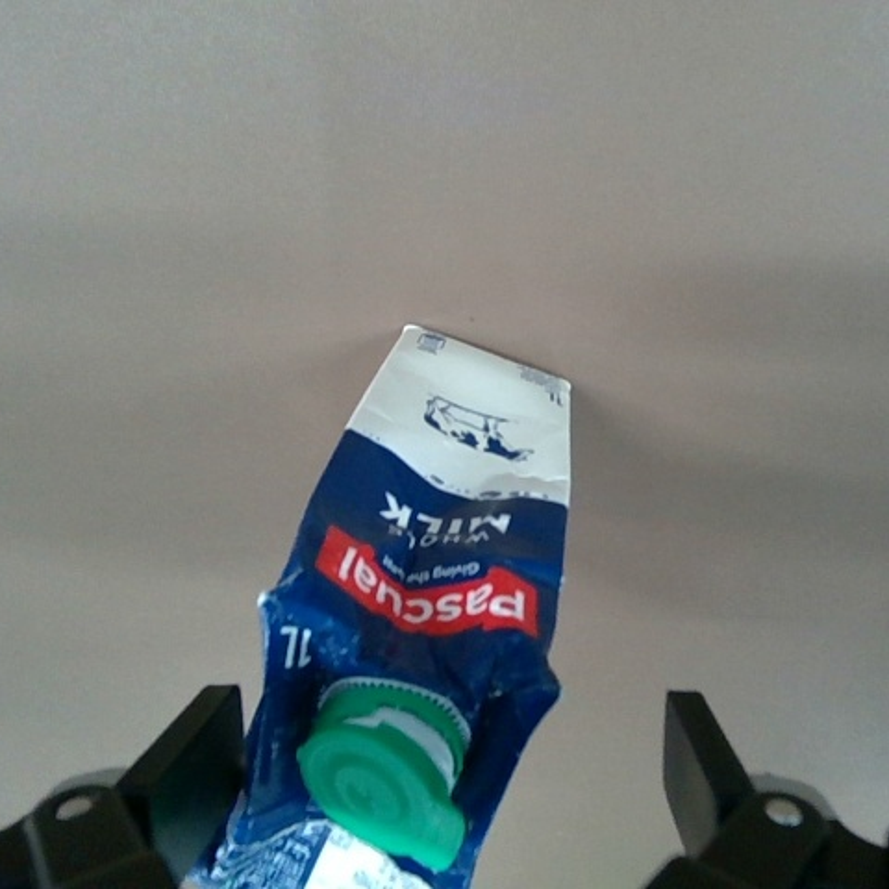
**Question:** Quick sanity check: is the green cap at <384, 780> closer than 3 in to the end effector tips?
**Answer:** Yes

